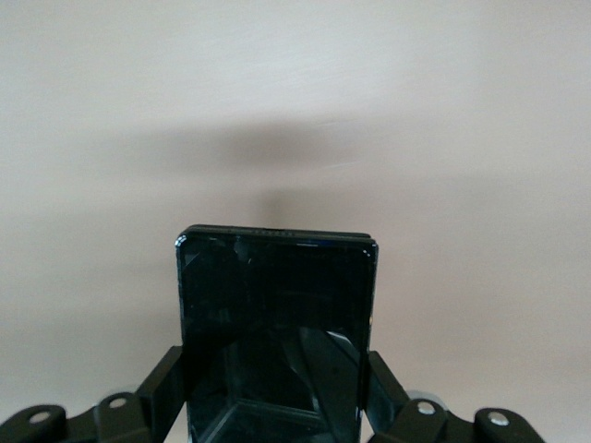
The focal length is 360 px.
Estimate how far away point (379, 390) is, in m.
0.122
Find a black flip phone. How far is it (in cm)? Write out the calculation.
Location: (275, 300)
Edge pixels: (182, 334), (368, 334)
Apparent size = 368 - 182 = 186 px
Actual size ~ 7.0 cm
Distance = focal length * actual size / apparent size = 360 * 7.0 / 186 = 13.5 cm
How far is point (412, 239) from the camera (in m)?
0.269
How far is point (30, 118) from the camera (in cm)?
22.6
